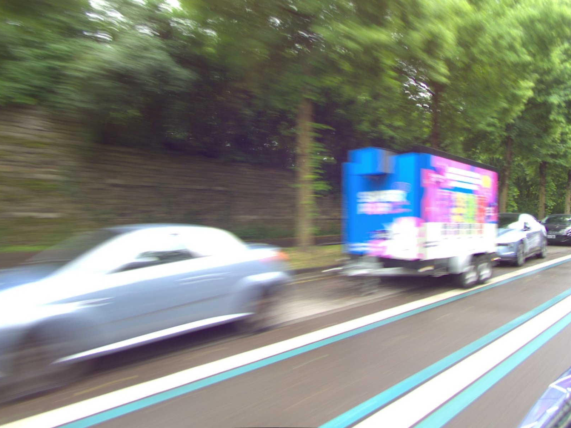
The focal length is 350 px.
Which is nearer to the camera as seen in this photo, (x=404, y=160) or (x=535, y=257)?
(x=404, y=160)

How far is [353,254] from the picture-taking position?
21.9 ft

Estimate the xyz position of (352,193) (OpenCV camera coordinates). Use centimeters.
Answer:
(145, -43, 771)

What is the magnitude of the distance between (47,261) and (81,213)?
26.1 feet

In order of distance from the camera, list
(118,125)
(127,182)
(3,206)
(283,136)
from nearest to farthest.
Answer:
(3,206) → (127,182) → (118,125) → (283,136)

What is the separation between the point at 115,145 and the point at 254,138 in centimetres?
594

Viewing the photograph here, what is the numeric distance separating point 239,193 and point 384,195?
864 centimetres

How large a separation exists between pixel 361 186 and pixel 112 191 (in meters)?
8.35

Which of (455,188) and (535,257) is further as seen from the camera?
(535,257)

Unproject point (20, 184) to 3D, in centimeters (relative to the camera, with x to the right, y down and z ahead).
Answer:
(-757, -82, 994)

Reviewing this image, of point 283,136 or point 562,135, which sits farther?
point 562,135

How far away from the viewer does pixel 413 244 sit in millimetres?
6613

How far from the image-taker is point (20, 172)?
392 inches

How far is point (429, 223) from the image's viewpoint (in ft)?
21.6

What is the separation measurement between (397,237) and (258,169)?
9.59 m

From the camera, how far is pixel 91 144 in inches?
444

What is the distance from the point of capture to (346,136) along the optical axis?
59.1 ft

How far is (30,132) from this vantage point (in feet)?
33.4

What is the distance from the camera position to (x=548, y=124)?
20.7m

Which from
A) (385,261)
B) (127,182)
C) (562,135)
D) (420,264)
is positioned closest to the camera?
(420,264)

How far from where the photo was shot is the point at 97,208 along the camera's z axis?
11.2 metres

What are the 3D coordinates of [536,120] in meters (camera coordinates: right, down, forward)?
(15.68, -5.62, 22.41)

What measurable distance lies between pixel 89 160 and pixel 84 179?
0.61 meters
